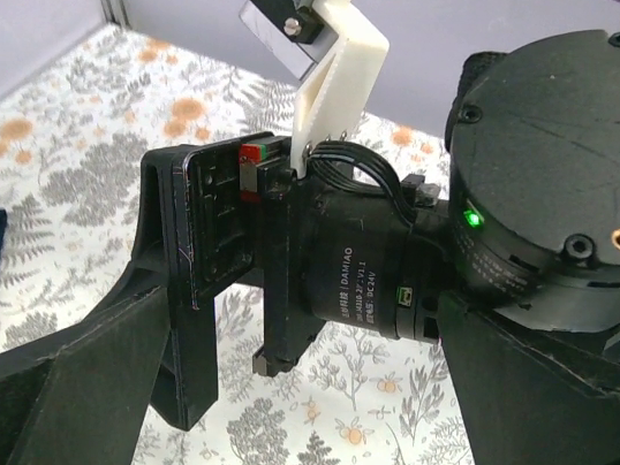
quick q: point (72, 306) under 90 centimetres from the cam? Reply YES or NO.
YES.

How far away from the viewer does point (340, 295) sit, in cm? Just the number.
15.7

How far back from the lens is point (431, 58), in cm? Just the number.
60.0

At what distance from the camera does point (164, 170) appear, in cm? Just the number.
12.1

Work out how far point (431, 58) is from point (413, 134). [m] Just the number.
0.101

